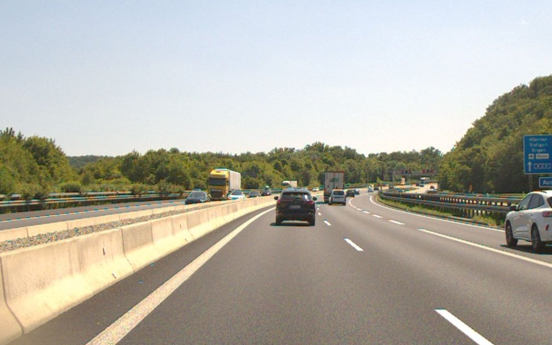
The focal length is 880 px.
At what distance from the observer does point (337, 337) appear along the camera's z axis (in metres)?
9.38

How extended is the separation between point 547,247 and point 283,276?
988cm

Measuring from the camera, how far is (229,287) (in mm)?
13974

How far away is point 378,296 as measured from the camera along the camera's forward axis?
43.3ft

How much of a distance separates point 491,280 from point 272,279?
12.8 feet

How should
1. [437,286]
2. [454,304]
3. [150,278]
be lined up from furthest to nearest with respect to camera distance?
[150,278], [437,286], [454,304]

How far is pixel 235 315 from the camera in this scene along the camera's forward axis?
36.2ft

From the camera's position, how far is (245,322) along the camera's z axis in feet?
33.9

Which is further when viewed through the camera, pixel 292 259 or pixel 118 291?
pixel 292 259

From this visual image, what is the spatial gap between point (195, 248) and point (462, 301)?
11.9 metres

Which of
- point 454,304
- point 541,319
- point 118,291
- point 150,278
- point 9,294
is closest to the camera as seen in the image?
point 9,294

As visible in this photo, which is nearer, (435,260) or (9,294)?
(9,294)

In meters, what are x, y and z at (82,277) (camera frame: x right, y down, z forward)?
(-2.75, 1.43, 12.60)

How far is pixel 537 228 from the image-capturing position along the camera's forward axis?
24243mm

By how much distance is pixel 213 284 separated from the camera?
48.1ft

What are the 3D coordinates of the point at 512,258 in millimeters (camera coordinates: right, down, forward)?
(5720, 1981, 21102)

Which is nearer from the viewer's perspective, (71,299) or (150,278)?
(71,299)

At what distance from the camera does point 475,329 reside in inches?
390

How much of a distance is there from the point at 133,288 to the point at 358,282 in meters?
3.90

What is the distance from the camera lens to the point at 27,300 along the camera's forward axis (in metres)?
9.96

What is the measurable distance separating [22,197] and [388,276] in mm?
49323

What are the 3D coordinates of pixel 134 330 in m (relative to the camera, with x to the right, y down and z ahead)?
(-1.57, 1.66, 9.80)

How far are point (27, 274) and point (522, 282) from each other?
29.4 ft
